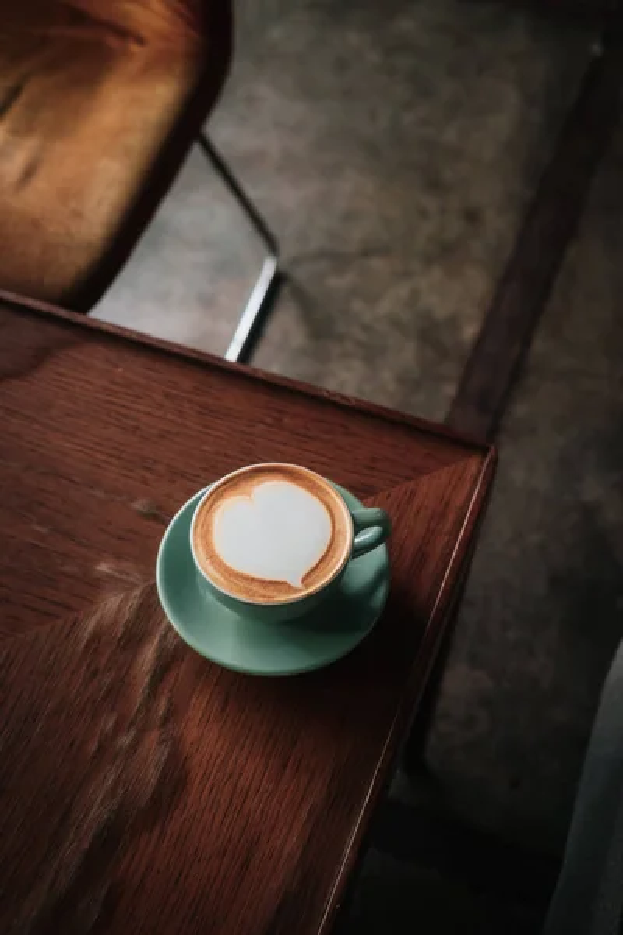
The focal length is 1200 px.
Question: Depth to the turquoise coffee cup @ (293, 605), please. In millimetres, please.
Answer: Around 699 millimetres

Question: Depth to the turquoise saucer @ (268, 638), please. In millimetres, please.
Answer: Around 735 millimetres

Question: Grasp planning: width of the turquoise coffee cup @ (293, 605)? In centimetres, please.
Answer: Around 9.0 centimetres

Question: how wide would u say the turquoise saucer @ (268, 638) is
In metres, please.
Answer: Around 0.134 metres

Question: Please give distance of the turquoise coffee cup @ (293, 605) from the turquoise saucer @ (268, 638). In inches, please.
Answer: Around 1.8 inches

